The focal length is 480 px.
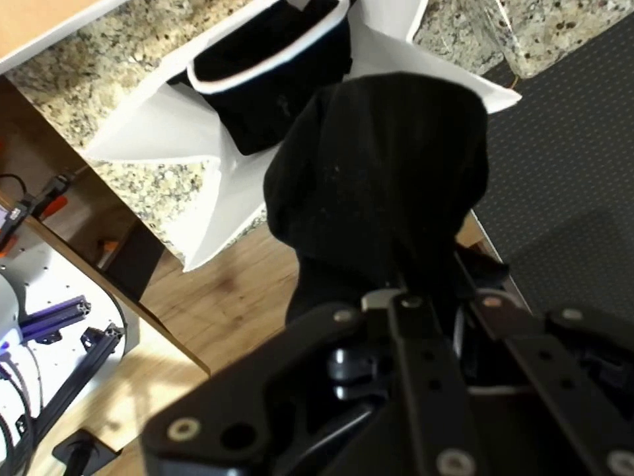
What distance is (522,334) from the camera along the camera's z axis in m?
0.11

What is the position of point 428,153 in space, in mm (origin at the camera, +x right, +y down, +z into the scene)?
(34, -26, 146)

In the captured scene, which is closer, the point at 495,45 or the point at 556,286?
the point at 495,45

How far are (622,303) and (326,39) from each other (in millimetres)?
1834

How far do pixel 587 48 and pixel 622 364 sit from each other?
163.9cm

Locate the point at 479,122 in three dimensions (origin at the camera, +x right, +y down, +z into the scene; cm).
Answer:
(5.1, -3.6, 14.9)

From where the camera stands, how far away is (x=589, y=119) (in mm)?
1529

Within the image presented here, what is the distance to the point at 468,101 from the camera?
148mm

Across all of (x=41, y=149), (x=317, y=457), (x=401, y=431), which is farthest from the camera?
(x=41, y=149)

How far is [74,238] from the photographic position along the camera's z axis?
152.8 cm

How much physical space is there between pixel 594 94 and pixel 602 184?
0.32 m

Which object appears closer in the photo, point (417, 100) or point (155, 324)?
point (417, 100)

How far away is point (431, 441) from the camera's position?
0.07m

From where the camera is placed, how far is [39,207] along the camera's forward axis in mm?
762

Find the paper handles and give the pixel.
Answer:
[238,81]

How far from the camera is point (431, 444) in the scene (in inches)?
2.80

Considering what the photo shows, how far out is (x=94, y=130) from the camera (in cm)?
58.9

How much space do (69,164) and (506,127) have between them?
1318 mm
